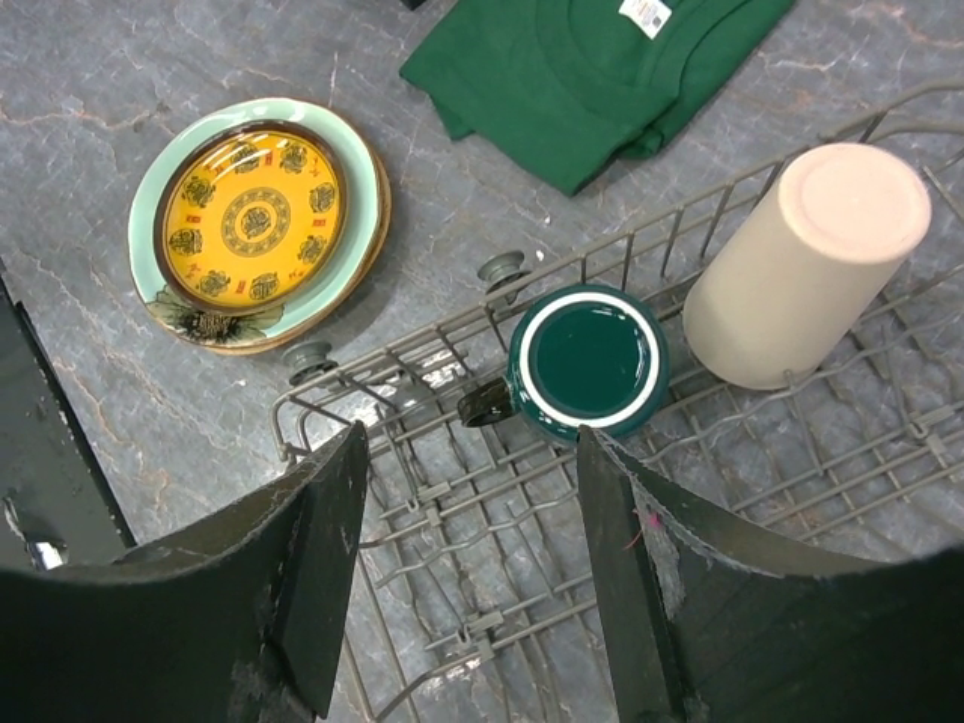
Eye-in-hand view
Q1. If a hook dragged the beige tumbler at pixel (x=845, y=214) horizontally until it lined up with the picture's centre, would it move right or left?
A1. Left.

Q2. Would turning the camera left reduce the error in centring the beige tumbler at pixel (x=845, y=214)?
A2. No.

